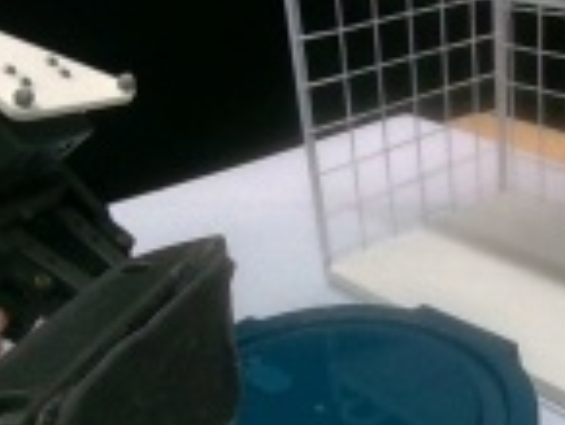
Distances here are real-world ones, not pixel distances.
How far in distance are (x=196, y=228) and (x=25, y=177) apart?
24.2 cm

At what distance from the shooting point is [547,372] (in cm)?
38.0

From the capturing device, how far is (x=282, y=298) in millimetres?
513

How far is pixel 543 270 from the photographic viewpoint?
0.47m

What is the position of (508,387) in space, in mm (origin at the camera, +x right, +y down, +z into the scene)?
(78, 61, 285)

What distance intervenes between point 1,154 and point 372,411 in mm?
177

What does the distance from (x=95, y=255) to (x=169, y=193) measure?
12.01 inches

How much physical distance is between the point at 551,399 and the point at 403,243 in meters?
0.17

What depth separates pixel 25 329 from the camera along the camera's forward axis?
14.69 inches

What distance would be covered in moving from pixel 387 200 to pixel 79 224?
0.27 m

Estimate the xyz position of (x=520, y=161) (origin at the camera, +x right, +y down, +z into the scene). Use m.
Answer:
(0.182, -0.040, 0.634)

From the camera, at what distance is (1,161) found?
363mm

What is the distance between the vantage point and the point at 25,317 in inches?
14.49

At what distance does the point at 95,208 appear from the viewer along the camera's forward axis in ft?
1.33

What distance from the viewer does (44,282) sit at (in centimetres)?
36.5

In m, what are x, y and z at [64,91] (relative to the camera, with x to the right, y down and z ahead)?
(-0.081, -0.047, 0.362)

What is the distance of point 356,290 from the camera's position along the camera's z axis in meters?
0.49

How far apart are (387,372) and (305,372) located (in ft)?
0.10
